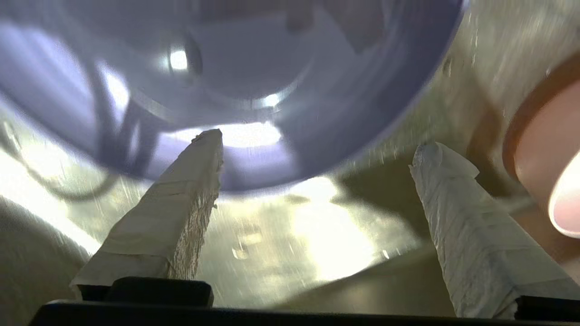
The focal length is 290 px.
- Tell me which of the plate @ (253, 68) and the spot at (246, 204) sits nearer to the lens.
- the plate @ (253, 68)
- How much is the distance from the plate @ (253, 68) to the spot at (412, 121) in centimeters?
- 11.1 cm
- Range to the spot at (554, 111) in centimeters?
- 18.4 cm
